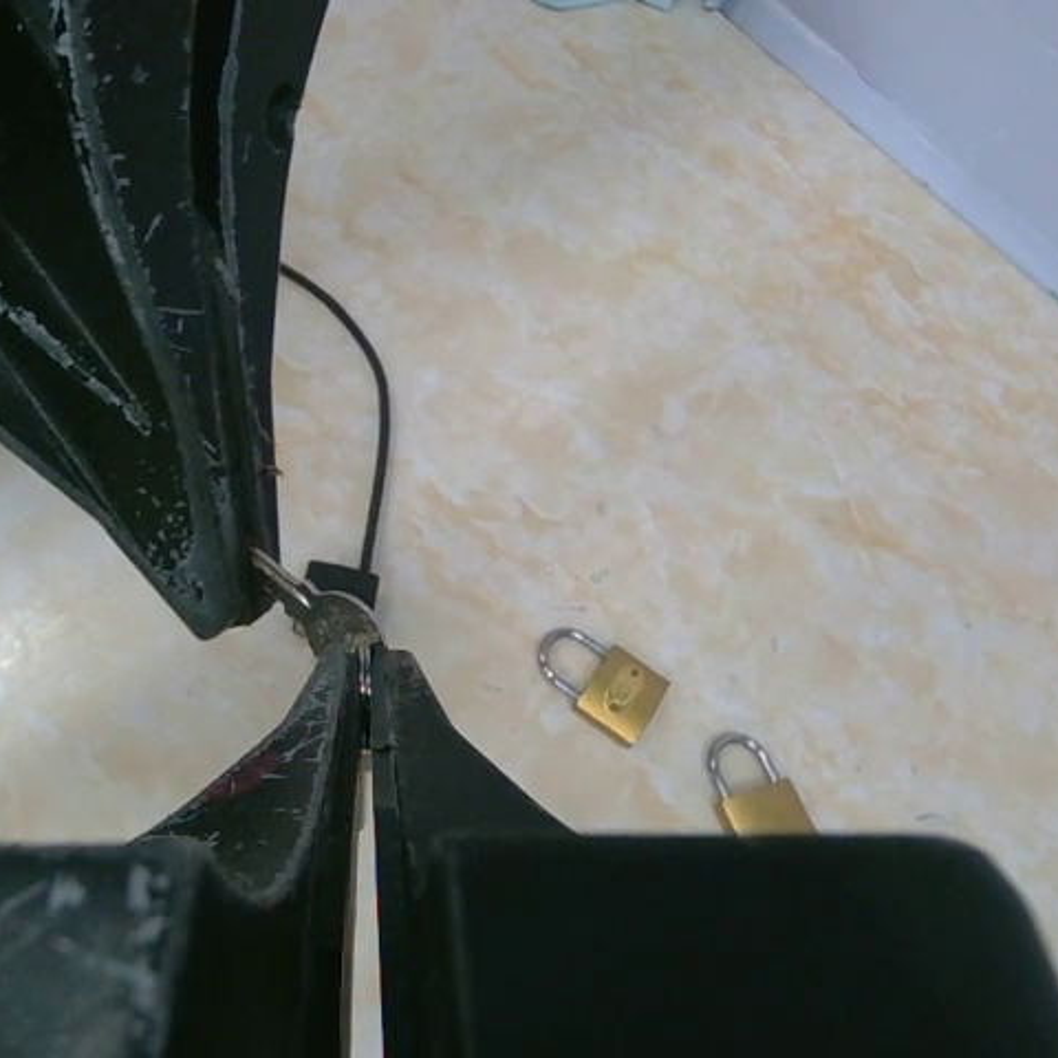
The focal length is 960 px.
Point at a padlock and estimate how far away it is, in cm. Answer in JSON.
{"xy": [622, 693], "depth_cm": 42.6}
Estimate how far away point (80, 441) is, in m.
0.156
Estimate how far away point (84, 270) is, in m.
0.136
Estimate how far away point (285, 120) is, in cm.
13.9
